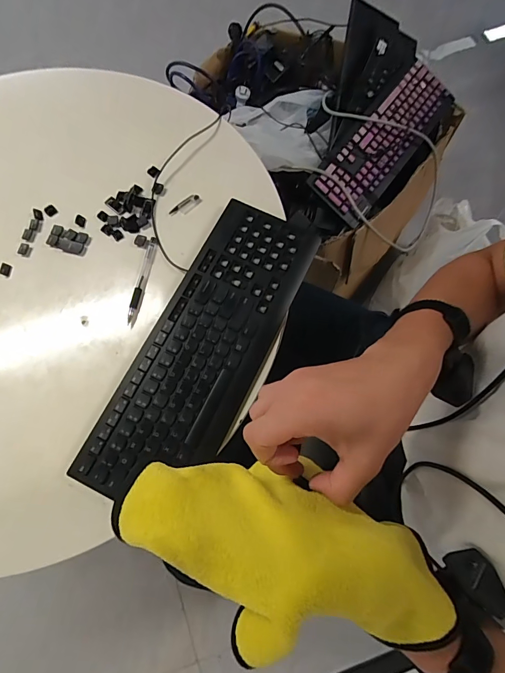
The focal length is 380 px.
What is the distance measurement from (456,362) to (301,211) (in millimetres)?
575

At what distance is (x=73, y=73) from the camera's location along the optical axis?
0.655 metres

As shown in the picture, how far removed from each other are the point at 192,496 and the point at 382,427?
0.493 feet

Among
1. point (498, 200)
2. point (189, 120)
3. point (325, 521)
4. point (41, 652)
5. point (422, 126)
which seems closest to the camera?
point (325, 521)

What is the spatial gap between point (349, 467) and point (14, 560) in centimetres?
39.0

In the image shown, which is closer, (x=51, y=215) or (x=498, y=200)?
(x=51, y=215)

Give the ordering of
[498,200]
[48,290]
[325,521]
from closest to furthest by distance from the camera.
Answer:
[325,521], [48,290], [498,200]

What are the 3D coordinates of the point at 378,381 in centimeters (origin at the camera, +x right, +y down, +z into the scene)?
(9.4, 3.4, 28.1)

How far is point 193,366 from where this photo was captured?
47.0cm

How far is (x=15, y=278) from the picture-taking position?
0.534m

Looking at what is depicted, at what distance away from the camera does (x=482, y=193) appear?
1621 mm

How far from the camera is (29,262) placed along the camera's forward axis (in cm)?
54.1

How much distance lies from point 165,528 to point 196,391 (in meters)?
0.218

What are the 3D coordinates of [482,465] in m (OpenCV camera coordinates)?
(0.198, 0.111, 0.324)

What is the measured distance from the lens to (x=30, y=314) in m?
0.514

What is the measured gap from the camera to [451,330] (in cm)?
34.9

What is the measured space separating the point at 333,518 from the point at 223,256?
0.360m

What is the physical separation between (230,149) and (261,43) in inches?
22.72

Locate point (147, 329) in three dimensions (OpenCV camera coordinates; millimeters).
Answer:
(-141, -10, 502)

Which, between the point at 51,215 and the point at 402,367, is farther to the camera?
the point at 51,215

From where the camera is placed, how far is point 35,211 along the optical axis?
1.824 ft

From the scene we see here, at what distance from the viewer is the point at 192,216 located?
56.2cm

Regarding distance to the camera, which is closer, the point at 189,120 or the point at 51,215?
the point at 51,215
